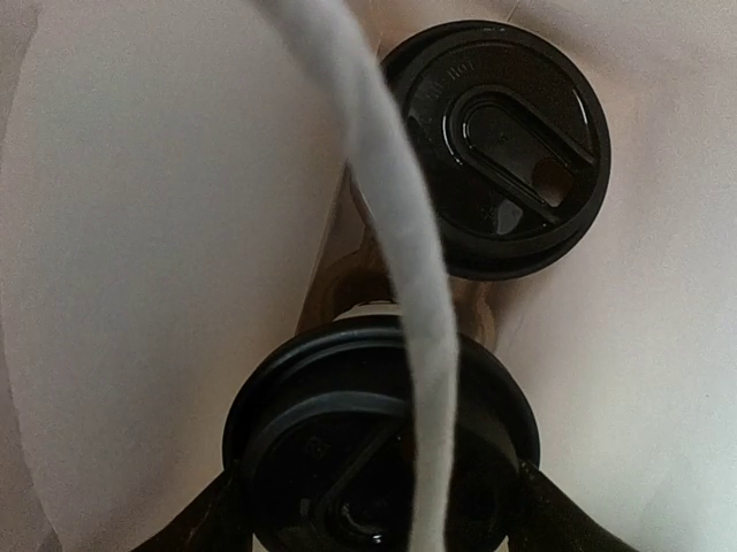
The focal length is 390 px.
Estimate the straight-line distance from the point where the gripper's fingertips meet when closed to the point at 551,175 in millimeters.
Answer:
109

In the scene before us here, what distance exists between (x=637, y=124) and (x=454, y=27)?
13.8cm

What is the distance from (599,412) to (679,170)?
0.139 m

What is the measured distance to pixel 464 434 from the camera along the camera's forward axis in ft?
0.254

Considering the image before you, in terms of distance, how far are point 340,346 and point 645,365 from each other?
0.173m

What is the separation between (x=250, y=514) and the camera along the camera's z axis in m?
0.083

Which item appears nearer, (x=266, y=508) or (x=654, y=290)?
(x=266, y=508)

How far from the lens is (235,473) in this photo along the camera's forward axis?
8.4 centimetres

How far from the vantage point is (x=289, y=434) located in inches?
3.19

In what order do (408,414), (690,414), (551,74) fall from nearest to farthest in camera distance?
(408,414) → (551,74) → (690,414)

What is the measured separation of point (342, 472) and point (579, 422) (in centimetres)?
17.0

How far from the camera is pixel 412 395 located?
0.259ft

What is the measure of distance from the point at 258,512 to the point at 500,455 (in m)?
0.059

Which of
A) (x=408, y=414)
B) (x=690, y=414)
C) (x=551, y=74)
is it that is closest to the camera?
(x=408, y=414)

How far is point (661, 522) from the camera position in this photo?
5.79 inches

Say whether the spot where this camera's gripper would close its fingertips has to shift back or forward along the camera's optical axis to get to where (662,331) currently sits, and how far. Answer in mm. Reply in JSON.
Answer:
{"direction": "forward", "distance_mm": 71}

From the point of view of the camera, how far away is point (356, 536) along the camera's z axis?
0.275ft

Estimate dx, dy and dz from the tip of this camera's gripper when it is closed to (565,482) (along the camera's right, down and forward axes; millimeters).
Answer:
(114, 66, 101)

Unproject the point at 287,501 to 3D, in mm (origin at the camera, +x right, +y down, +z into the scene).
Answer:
(-21, 53, 82)

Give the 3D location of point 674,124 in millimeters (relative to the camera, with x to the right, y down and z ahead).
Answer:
(161, -86, 155)

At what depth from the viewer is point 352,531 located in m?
0.084

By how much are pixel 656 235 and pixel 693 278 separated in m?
0.031

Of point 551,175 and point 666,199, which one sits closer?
point 551,175

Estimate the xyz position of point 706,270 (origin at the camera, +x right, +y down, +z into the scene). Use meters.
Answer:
(0.167, -0.007, 0.147)

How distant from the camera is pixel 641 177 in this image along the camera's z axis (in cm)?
17.1

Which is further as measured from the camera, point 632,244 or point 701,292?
point 632,244

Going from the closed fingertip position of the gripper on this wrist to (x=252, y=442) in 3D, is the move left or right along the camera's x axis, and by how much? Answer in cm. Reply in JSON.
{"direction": "left", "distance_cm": 2.9}
